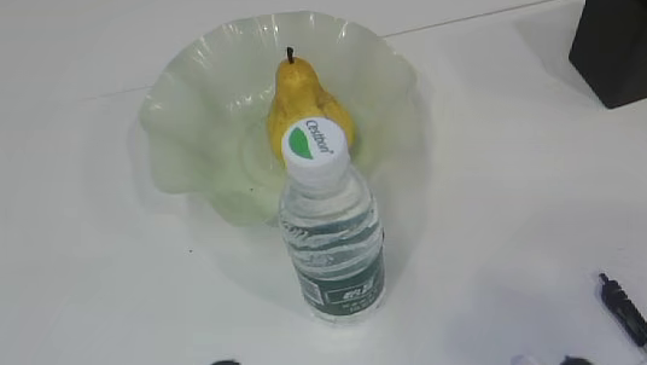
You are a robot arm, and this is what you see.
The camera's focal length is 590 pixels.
Prompt: Looking at the bottle at column 328, row 212, how wide is it? No need to be exact.
Response: 5 centimetres

Prompt: I need to know which of the bottle at column 328, row 212 and the pear at column 302, row 97 is farther from the camera.
Response: The pear

Prompt: Distance from the bottle at column 328, row 212 to the pear at column 302, row 97? No need to be exact.
Response: 16 centimetres

